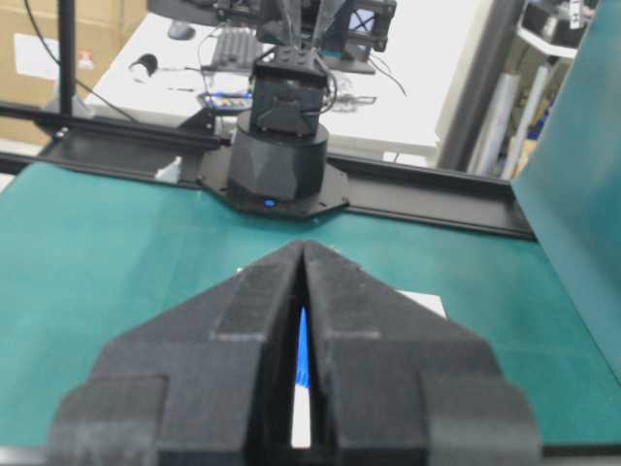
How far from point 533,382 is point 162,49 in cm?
103.3

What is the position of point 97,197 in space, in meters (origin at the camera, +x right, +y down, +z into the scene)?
(-0.237, -0.051, 0.715)

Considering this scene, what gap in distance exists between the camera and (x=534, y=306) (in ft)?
2.146

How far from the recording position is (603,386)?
0.559 m

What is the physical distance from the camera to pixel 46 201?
2.278ft

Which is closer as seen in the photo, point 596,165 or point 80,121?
point 596,165

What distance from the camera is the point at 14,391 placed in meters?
0.460

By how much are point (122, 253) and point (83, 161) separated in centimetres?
21.6

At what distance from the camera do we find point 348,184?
0.827m

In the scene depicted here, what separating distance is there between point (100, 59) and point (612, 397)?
1827mm

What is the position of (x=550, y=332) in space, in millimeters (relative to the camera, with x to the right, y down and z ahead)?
(240, 89, 620)

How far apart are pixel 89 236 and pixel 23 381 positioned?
208 millimetres

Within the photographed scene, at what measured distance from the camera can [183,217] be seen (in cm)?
70.1

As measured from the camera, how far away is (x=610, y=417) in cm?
52.8

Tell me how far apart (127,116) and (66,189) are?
286 mm

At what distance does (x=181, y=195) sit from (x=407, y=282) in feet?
0.928

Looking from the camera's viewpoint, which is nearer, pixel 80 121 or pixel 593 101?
pixel 593 101

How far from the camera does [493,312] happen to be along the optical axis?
0.637 metres

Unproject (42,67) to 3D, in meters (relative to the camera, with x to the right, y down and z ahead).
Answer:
(-0.833, -0.550, 1.984)

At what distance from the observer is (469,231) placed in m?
0.773

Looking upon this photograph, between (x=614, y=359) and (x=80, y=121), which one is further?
(x=80, y=121)
